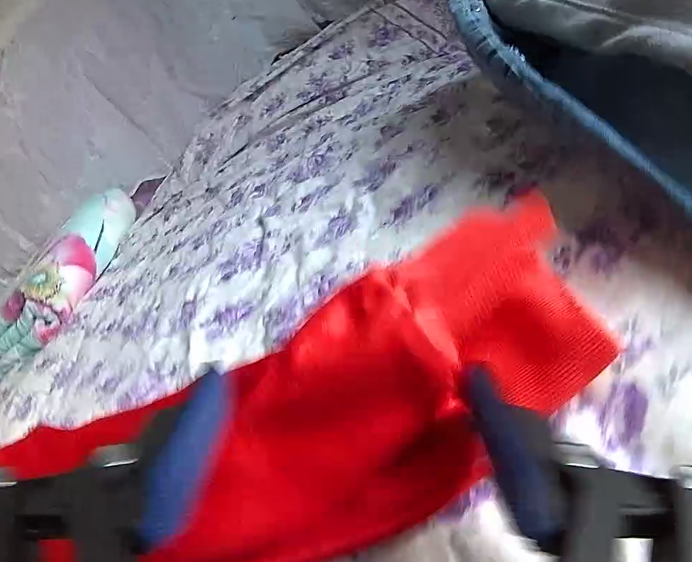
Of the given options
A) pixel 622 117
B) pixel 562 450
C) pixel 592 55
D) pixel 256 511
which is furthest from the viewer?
pixel 592 55

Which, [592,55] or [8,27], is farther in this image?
[8,27]

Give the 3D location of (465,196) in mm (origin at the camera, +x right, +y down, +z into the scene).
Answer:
(74, -51, 259)

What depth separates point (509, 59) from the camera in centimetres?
20.5

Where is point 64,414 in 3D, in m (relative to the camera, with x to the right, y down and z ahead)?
(-0.293, 0.145, 0.375)

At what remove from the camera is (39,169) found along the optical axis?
0.882m

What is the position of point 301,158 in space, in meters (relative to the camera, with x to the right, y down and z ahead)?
(-0.058, -0.161, 0.559)

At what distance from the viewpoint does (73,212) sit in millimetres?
887

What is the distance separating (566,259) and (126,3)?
38.87 inches

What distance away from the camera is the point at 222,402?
108mm

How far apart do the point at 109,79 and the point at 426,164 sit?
0.856 m

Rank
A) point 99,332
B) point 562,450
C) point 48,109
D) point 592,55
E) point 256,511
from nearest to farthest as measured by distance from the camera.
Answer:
point 562,450
point 256,511
point 592,55
point 99,332
point 48,109

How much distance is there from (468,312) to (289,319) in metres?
0.153

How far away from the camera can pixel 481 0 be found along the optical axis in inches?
11.70

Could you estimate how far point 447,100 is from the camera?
424mm

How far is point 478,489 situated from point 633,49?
0.213 meters

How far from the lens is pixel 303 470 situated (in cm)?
14.2

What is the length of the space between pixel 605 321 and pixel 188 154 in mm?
895

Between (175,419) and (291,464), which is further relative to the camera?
(291,464)

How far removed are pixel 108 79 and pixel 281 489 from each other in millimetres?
1003

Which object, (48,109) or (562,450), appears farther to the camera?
(48,109)

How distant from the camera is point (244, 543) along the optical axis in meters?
0.134

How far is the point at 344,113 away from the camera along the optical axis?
2.088 ft
